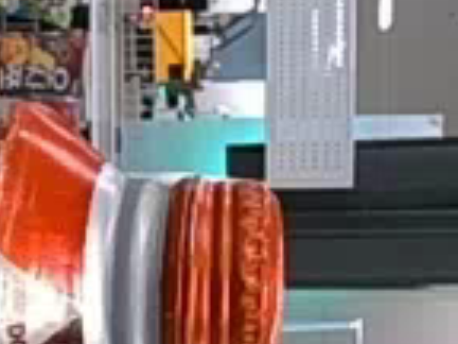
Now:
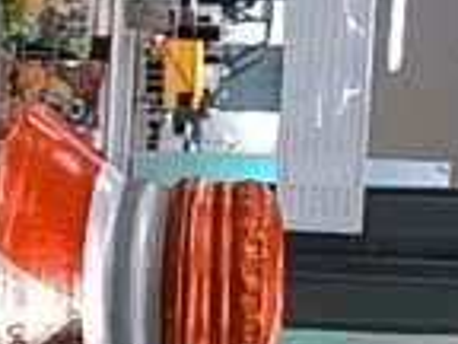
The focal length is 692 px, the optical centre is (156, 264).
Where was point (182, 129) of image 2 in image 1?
[175, 101]
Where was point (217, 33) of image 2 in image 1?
[205, 2]
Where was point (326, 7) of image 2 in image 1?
out of view
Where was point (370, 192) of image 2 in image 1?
[361, 146]
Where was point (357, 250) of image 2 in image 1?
[351, 205]
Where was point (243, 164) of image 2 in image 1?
[234, 129]
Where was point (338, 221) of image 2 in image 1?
[330, 177]
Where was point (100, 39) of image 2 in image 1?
[80, 7]
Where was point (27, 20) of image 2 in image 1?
out of view
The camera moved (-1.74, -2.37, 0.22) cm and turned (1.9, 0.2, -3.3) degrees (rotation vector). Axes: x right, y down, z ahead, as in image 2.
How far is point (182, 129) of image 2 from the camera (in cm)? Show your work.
In image 1: (175, 101)
Lens distortion: small
With the camera's turn undone = (175, 101) rotated by (-1.9, -0.2, 3.3) degrees = (181, 126)
Shift in y = 126 − 129 = -3 px, too small to triangulate
Estimated depth ≈ 841.6 cm
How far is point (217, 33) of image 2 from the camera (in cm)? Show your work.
In image 1: (205, 2)
Lens distortion: small
With the camera's turn undone = (205, 2) rotated by (-1.9, -0.2, 3.3) degrees = (216, 31)
Shift in y = 31 − 33 = -2 px, too small to triangulate
Estimated depth ≈ 895.8 cm
